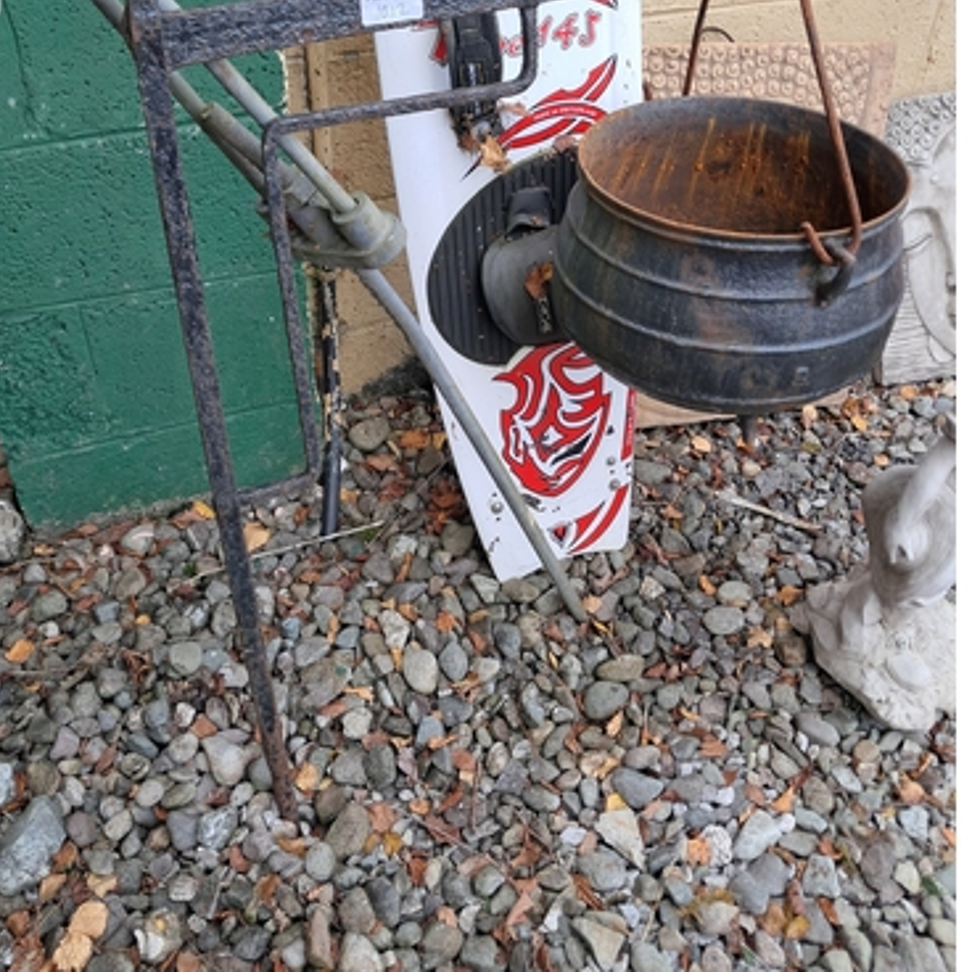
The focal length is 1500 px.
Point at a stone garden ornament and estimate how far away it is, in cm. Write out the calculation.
Pixel: (899, 595)
Opposite edges: (880, 719), (944, 416)
Apparent size = sqrt((944 - 880)^2 + (719 - 416)^2) = 310 px
Real size ≈ 35.4 cm
Depth = focal length * real size / apparent size = 1500 * 35.4 / 310 = 171.3 cm
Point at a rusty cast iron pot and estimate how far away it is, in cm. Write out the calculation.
Pixel: (727, 254)
Opposite edges: (558, 233), (902, 273)
Apparent size = sqrt((902 - 558)^2 + (273 - 233)^2) = 346 px
Real size ≈ 32.1 cm
Depth = focal length * real size / apparent size = 1500 * 32.1 / 346 = 139.2 cm
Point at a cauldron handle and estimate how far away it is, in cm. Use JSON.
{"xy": [830, 109], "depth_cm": 127.5}
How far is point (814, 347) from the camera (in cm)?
134.3
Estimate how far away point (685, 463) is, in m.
2.114
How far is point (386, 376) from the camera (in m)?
2.156
